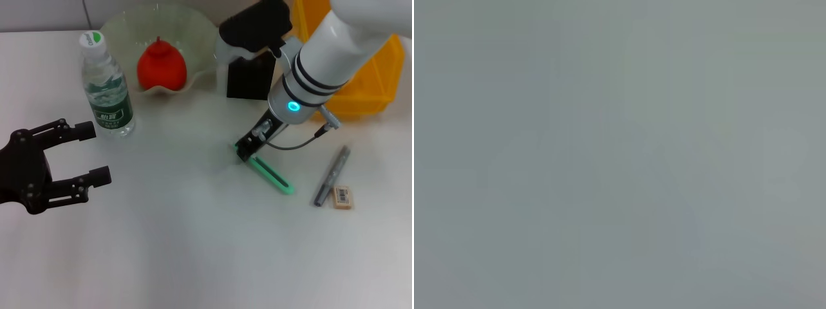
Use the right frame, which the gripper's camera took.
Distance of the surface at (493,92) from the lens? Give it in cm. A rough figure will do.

Maybe 22 cm.

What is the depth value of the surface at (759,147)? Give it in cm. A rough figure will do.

About 21 cm from the camera.

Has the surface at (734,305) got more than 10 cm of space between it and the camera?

yes

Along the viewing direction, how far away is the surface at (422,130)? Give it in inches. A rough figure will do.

About 9 in from the camera.

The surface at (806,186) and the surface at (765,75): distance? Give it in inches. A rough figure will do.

They're about 1 in apart.

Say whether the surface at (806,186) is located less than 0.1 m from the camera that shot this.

no

